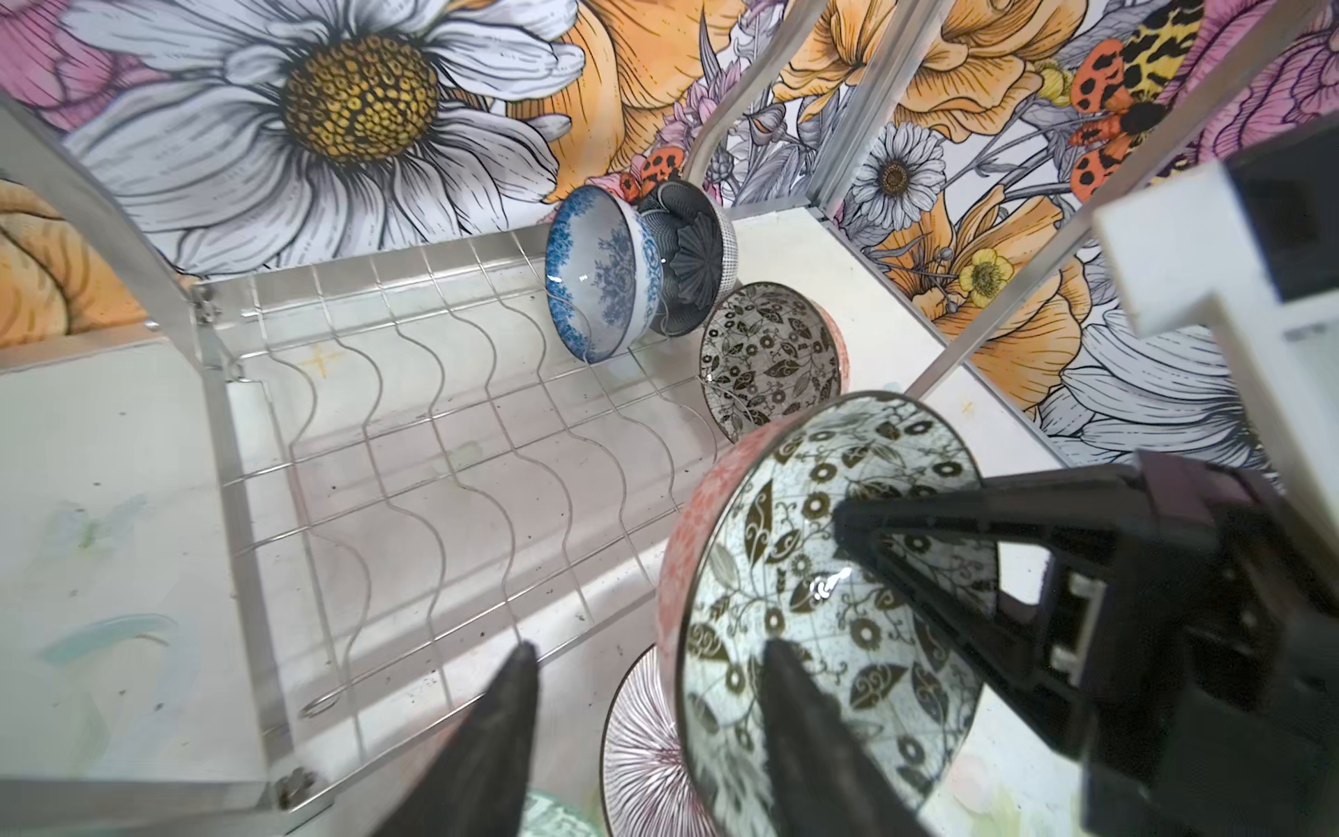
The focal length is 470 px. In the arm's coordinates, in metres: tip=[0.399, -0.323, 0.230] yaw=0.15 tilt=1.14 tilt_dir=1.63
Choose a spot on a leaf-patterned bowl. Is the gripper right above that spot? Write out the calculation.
Leaf-patterned bowl: pixel (774, 582)
Going straight down, the gripper lands at: (567, 755)
Error right in the image ≈ 0.056 m
Error up in the image ≈ 0.039 m
Image right, in the arm's axes = (cos(yaw), sin(yaw)) = (cos(0.15), sin(0.15)) = (0.989, 0.149)
Image up, in the arm's axes = (-sin(yaw), cos(yaw)) = (-0.149, 0.989)
Move = error right * image right + error up * image up = 0.056 * (0.989, 0.149) + 0.039 * (-0.149, 0.989) = (0.050, 0.047) m
Goal = tip + move = (0.399, -0.323) + (0.050, 0.047) = (0.449, -0.276) m
Length of the move = sqrt(0.050^2 + 0.047^2) = 0.069 m
Lined up (within 0.02 m)? 0.069 >= 0.02, so no
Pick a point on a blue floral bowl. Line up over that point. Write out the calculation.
Blue floral bowl: pixel (602, 257)
Going straight down, the gripper lands at: (567, 755)
Error right in the image ≈ -0.010 m, after correcting for the viewing angle (in raw pixels, the point is right of the landing spot)
Error up in the image ≈ 0.312 m
Image right, in the arm's axes = (cos(yaw), sin(yaw)) = (cos(0.15), sin(0.15)) = (0.989, 0.149)
Image up, in the arm's axes = (-sin(yaw), cos(yaw)) = (-0.149, 0.989)
Move = error right * image right + error up * image up = -0.010 * (0.989, 0.149) + 0.312 * (-0.149, 0.989) = (-0.056, 0.307) m
Goal = tip + move = (0.399, -0.323) + (-0.056, 0.307) = (0.343, -0.016) m
Length of the move = sqrt((-0.056)^2 + 0.307^2) = 0.312 m
Lined up to begin with (within 0.02 m)? 0.312 >= 0.02, so no
